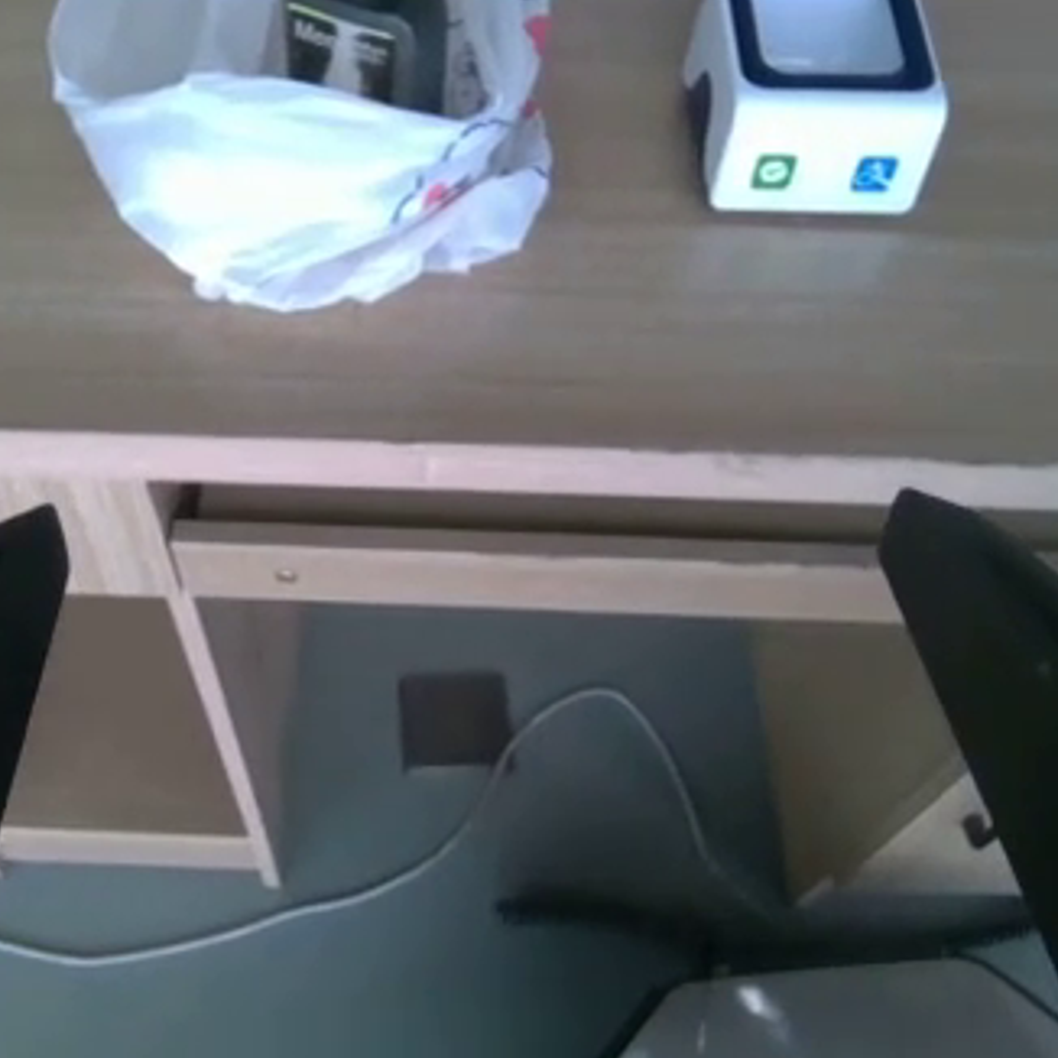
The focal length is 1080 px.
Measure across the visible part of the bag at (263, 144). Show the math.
Actual size ≈ 20.0 cm
Edge pixels: (86, 144), (546, 144)
Apparent size = 546 - 86 = 460 px
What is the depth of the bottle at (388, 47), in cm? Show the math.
Actual size ≈ 6.6 cm
Edge pixels: (287, 47), (446, 47)
Apparent size = 446 - 287 = 159 px
Distance = focal length · actual size / apparent size = 1080 · 6.6 / 159 = 44.8 cm
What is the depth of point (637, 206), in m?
0.503
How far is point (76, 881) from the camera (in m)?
1.033
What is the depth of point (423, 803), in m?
1.068
